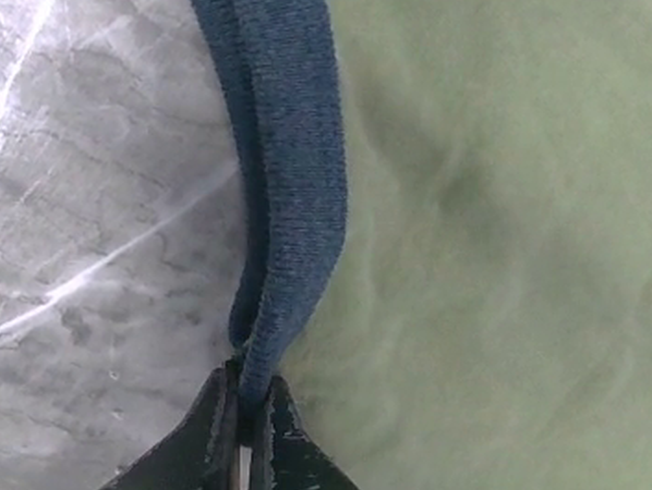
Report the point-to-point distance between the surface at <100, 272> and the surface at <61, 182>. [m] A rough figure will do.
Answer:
Close to 0.02 meters.
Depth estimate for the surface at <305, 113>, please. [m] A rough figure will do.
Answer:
That's 0.14 meters.
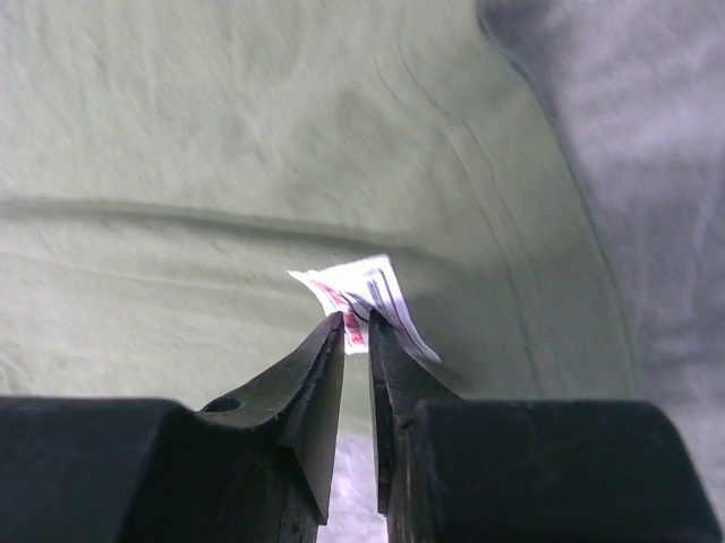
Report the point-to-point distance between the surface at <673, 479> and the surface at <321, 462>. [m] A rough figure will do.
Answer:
Close to 0.08 meters.
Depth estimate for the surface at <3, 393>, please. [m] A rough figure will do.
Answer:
That's 0.35 meters.
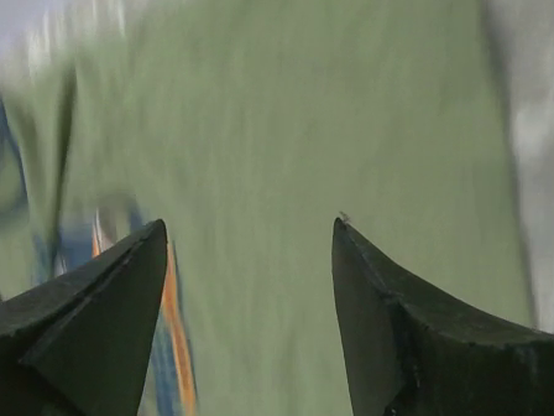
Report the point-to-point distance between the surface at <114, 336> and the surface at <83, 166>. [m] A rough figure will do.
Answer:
Close to 0.36 meters.
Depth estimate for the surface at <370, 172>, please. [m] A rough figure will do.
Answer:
That's 0.29 meters.
